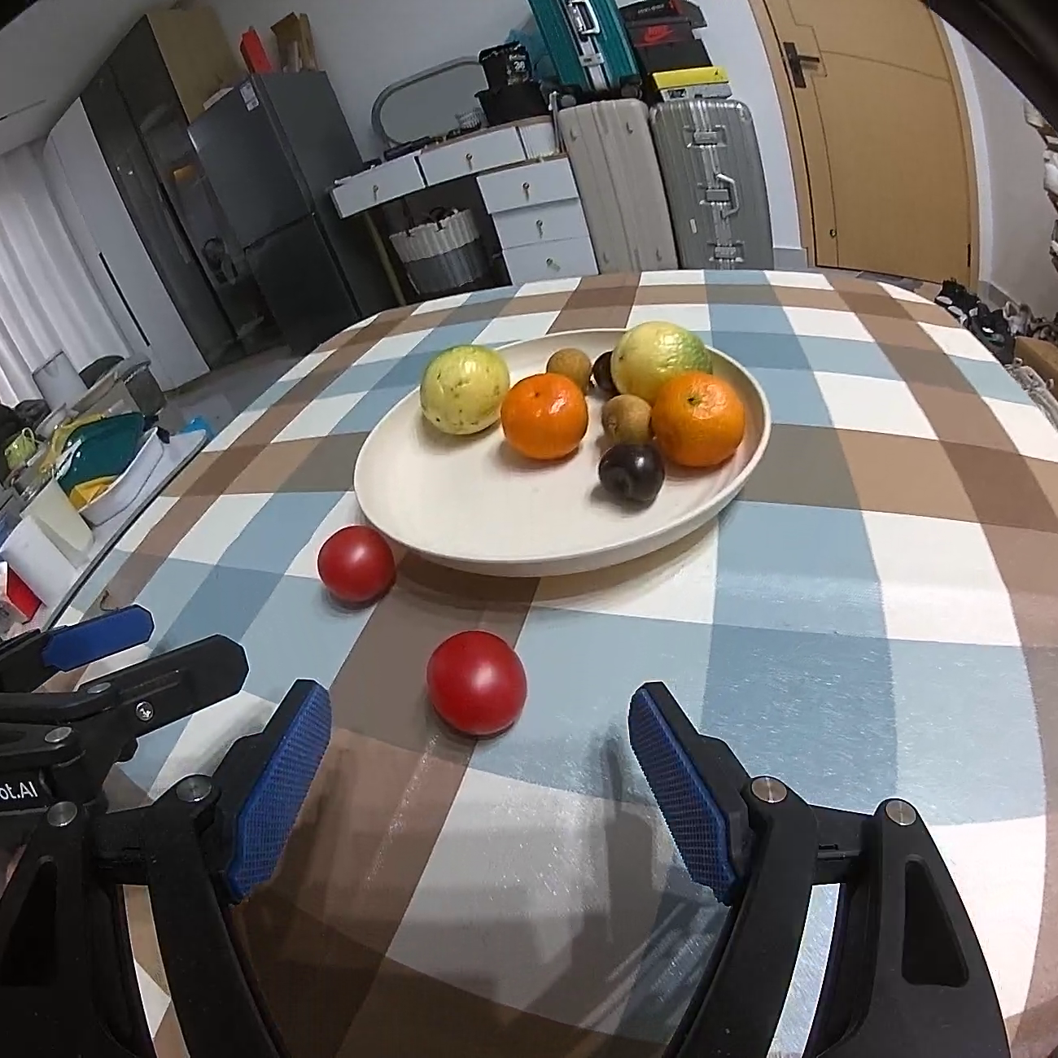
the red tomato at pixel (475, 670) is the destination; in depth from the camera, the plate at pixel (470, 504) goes closer
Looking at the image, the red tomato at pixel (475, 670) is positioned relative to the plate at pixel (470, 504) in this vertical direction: down.
